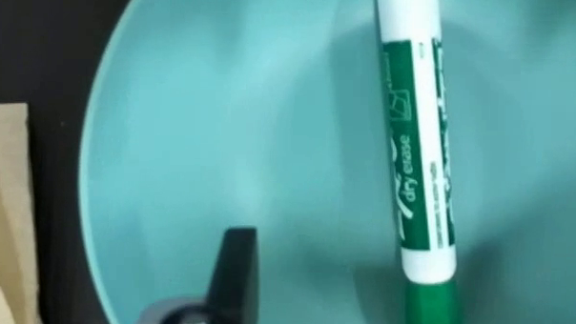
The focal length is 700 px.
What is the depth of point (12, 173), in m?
0.237
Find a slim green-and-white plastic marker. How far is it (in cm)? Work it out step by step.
Pixel: (419, 136)
Endpoints: (390, 162), (448, 158)
Apparent span = √((448 − 390)² + (162 − 158)²) = 58 px
True span ≈ 1.8 cm
Distance from the camera = focal length × true span / apparent span = 700 × 1.8 / 58 = 21.7 cm
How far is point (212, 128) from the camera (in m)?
0.217
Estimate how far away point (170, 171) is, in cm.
20.6
